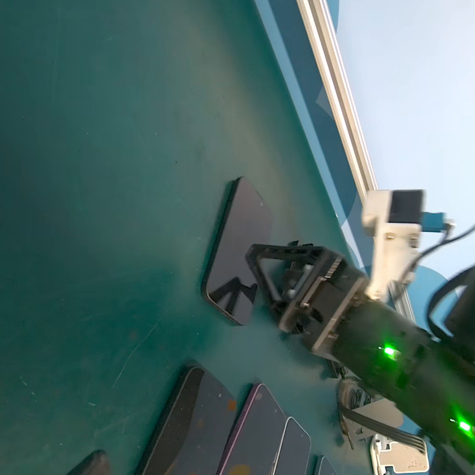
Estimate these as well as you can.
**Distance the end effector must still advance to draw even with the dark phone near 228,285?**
20.2 centimeters

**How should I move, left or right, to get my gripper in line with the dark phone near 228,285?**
left

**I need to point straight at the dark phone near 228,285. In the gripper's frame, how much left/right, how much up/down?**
left: 4.2 centimeters and down: 6.5 centimeters

